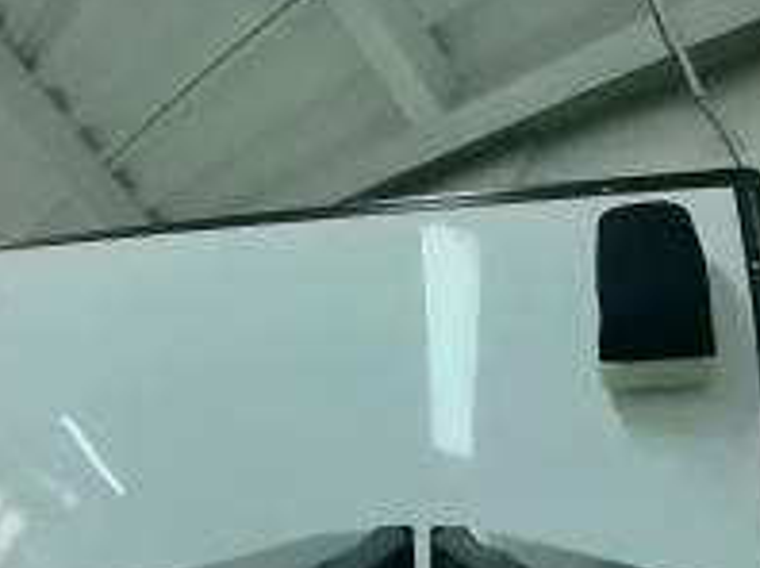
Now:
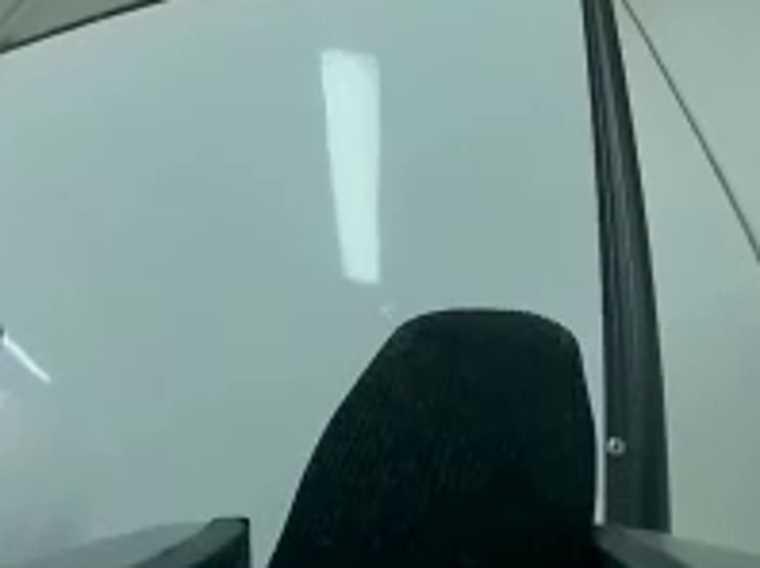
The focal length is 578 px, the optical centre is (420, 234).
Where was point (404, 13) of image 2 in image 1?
[508, 340]
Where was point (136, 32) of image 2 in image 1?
[193, 270]
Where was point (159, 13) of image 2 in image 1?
[223, 245]
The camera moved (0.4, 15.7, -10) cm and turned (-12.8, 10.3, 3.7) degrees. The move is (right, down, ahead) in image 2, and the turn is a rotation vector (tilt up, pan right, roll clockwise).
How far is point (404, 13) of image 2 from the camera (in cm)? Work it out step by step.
Match in image 1: (508, 340)
Lens distortion: too large to triangulate
Depth by eye ≈ 43.4 cm
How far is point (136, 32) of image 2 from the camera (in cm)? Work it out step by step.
Match in image 1: (193, 270)
Lens distortion: too large to triangulate
Depth by eye ≈ 57.3 cm
